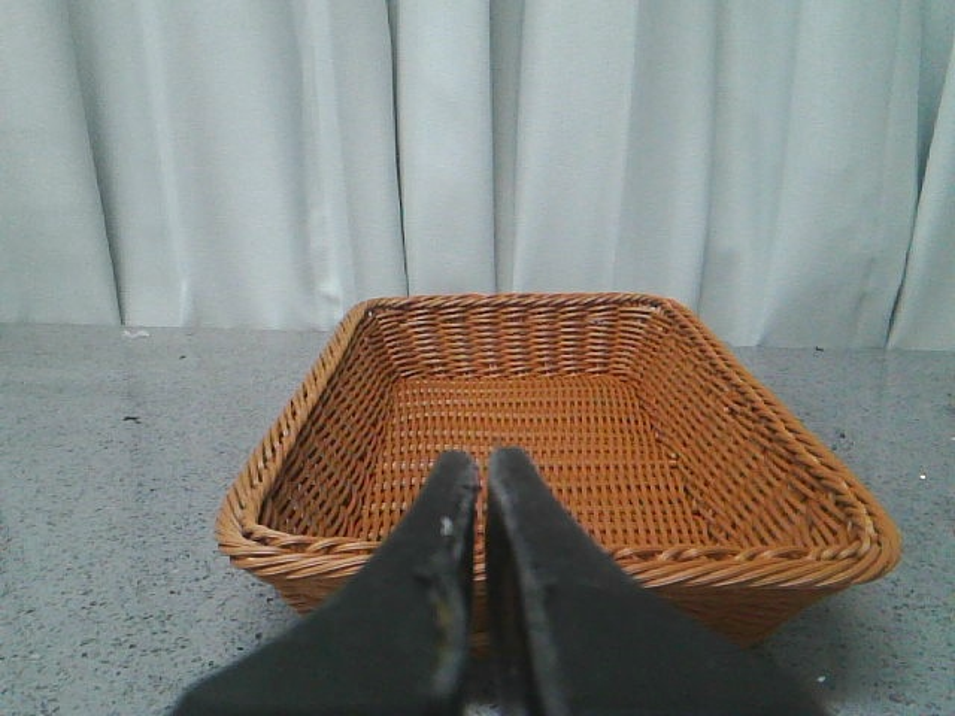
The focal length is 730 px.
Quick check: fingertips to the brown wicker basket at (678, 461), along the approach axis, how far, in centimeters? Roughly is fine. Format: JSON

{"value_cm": 26}

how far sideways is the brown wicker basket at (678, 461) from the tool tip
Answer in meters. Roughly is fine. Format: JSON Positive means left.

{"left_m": -0.12}

